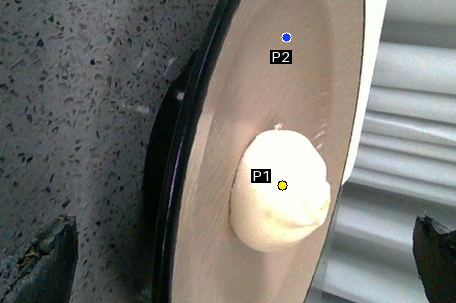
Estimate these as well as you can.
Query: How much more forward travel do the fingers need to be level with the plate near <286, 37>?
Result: Approximately 4.8 inches
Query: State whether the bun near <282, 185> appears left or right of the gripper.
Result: Right
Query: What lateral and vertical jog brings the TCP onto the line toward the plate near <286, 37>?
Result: Right: 1.3 inches, up: 0.4 inches
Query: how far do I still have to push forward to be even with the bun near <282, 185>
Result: Approximately 2.5 inches
